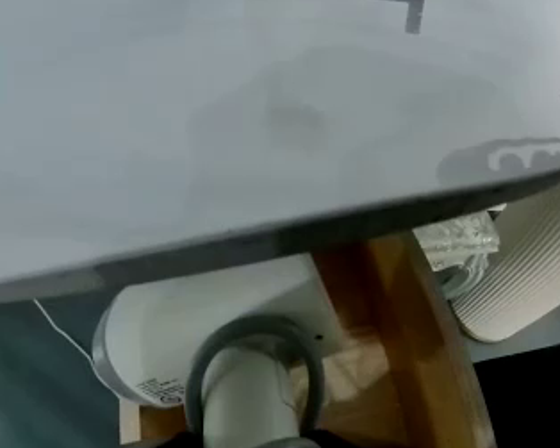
Input: Give me the range from the camera to the spot at pixel (x=450, y=240). (Unit: millimetres)
Output: 457
Input: Give me the range from the camera to the wooden drawer @ (x=411, y=347). (Unit: millimetres)
Output: 190
Input: Give me the range from the camera to the spot at pixel (x=50, y=306). (Unit: millimetres)
Output: 859
Input: Give me the range from the camera to the spot at pixel (x=425, y=257). (Unit: millimetres)
Output: 192
Input: Give me the range from the camera to the spot at pixel (x=337, y=427). (Unit: millimetres)
Output: 192
Input: Give me the range from the camera to the spot at pixel (x=386, y=386). (Unit: millimetres)
Output: 213
Input: Compute the norm of the vector from the wooden drawer @ (x=411, y=347) to the spot at pixel (x=330, y=266). (Unit: millimetres)
Output: 133
